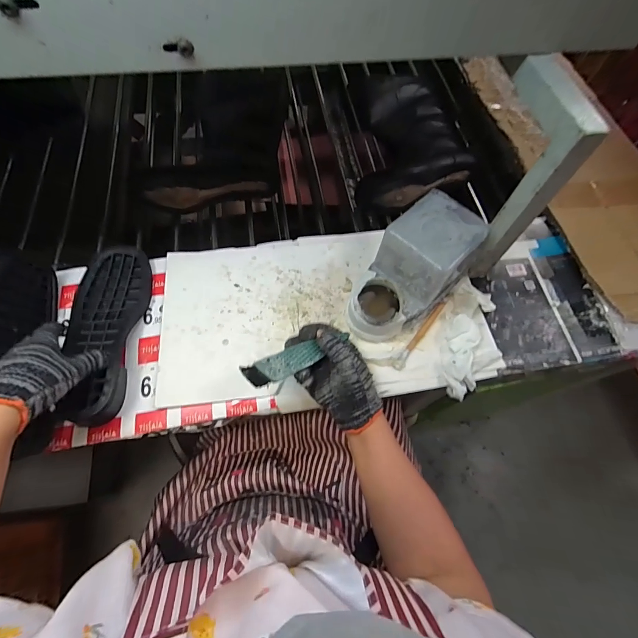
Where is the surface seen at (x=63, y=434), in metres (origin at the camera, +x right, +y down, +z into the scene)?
(-0.315, 0.143, 0.426)

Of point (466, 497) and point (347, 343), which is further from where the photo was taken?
point (466, 497)

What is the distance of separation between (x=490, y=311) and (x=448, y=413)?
0.797 metres

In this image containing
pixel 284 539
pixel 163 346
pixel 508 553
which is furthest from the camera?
pixel 508 553

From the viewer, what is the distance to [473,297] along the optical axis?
0.512 m

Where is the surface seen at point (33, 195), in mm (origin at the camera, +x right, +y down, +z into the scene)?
(-542, -234, 659)

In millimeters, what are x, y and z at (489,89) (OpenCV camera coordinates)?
(382, -514, 777)

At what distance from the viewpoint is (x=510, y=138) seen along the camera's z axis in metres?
0.727

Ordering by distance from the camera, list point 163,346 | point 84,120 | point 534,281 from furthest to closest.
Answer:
point 84,120 → point 534,281 → point 163,346

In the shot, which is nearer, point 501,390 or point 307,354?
point 307,354

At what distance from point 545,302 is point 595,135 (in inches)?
10.72

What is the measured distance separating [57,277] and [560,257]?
2.590ft

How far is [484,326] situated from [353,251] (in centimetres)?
23.2

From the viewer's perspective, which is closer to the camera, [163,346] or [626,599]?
[163,346]

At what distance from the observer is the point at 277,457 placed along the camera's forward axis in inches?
22.20

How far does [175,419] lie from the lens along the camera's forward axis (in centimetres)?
43.6

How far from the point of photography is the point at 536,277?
0.563 m

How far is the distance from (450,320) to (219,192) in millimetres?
435

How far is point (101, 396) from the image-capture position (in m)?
0.407

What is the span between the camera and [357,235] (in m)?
0.580

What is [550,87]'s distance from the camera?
13.82 inches

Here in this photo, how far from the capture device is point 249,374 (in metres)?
0.372

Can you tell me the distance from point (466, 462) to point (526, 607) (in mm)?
405
